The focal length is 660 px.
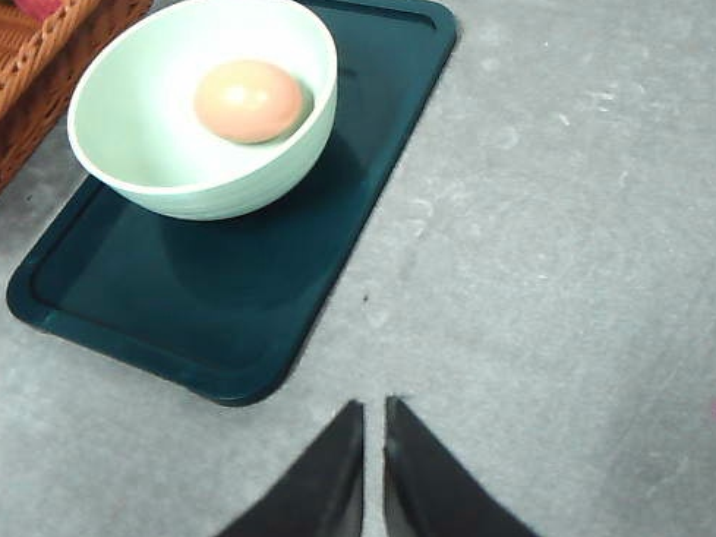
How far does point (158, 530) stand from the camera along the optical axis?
28.0 cm

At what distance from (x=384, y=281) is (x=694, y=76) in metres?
0.201

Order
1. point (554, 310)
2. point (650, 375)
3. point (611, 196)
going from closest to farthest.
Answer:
1. point (650, 375)
2. point (554, 310)
3. point (611, 196)

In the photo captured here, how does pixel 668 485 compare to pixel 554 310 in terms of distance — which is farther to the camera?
pixel 554 310

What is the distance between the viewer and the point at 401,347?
30.2 cm

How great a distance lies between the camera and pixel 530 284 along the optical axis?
30.6 cm

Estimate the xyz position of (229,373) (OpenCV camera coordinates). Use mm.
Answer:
(-58, 48, 301)

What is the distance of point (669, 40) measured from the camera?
1.200 ft

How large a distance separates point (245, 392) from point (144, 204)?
9.9cm

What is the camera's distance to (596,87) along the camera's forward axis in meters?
0.358

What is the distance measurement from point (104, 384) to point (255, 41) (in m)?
0.193

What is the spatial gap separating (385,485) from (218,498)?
0.637 feet

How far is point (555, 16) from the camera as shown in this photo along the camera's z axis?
391 millimetres

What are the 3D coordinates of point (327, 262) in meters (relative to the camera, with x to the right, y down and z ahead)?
(-0.015, -0.003, 0.326)

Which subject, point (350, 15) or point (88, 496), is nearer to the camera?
point (88, 496)

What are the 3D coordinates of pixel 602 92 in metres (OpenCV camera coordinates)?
(0.132, -0.095, 0.356)

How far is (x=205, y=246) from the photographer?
34.6 cm

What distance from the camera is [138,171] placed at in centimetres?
33.9

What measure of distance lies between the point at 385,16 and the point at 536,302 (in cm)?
21.5

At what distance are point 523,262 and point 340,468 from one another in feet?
0.767

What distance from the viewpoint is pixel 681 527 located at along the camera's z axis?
246mm

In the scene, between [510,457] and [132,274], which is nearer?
[510,457]

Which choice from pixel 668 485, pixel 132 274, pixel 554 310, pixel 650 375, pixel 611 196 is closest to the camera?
pixel 668 485
